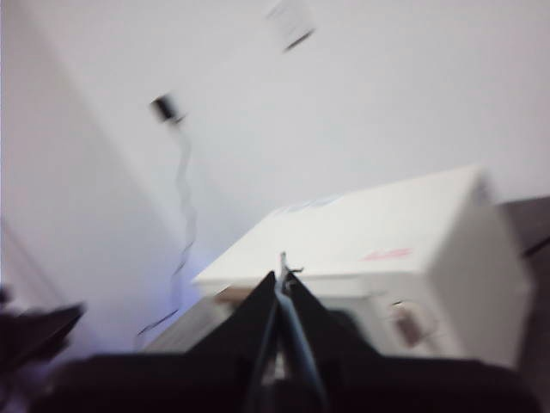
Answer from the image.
<question>how far r the fingers from the oven located at x=378, y=249</question>
<answer>9.9 inches</answer>
